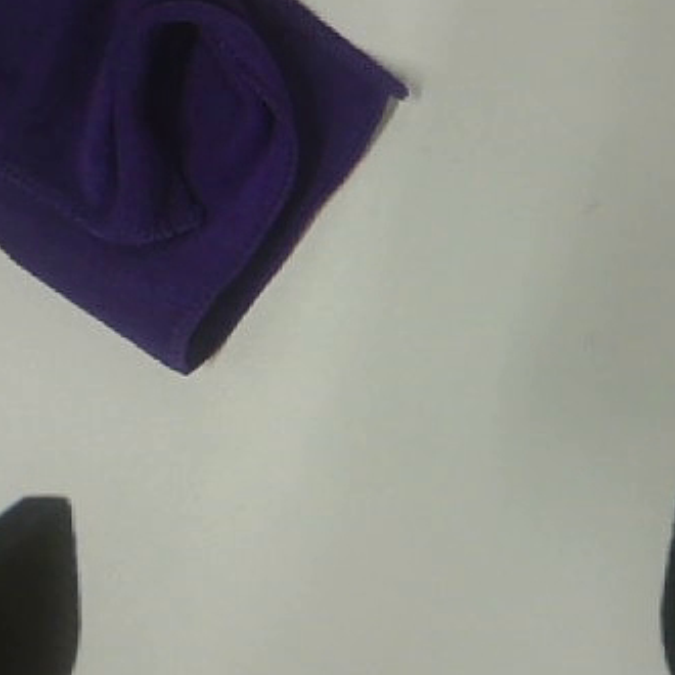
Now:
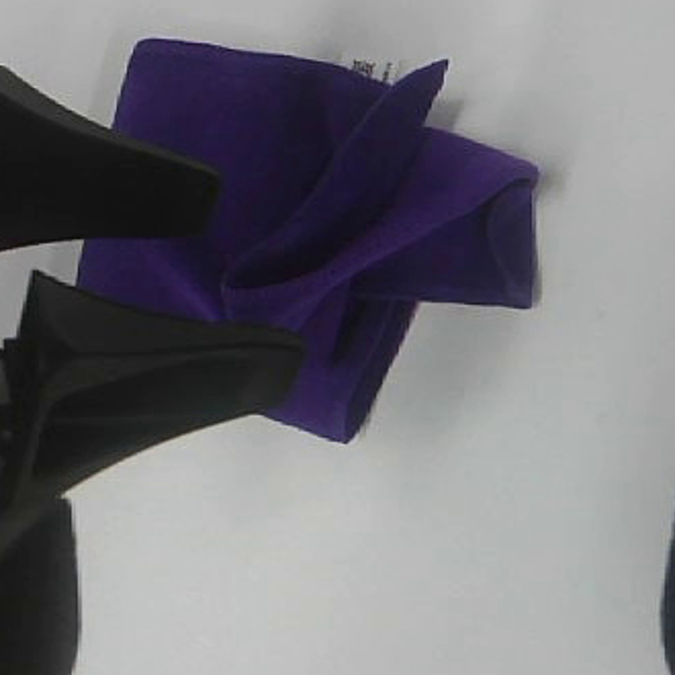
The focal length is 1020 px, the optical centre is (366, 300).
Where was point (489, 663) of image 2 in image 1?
[453, 637]
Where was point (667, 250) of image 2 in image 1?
out of view
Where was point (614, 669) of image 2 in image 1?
[606, 643]
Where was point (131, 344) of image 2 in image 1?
moved
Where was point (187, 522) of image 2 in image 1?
[76, 472]
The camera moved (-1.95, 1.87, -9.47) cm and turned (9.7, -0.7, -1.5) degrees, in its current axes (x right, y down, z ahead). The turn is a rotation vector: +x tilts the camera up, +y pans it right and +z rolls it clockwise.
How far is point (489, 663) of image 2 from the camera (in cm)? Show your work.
Same point in image 1: (453, 637)
Lens distortion: small
With the camera's turn undone = (453, 637) rotated by (-9.7, 0.7, 1.5) degrees = (461, 845)
Disparity in y = 845 - 663 = 182 px
Pixels from centre = 845 - 300 = 545 px
Depth = (focal length × move down - pixels from centre × move ahead) / disparity = (1020 × 1.87 - 545 × (-9.47)) / 182 = (1907.4 - (-5161.15)) / 182 = 7068.55 / 182 = 38.8 cm
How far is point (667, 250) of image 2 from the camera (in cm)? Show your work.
Same point in image 1: out of view, so can't triangulate
Depth by eye ≈ 39.8 cm
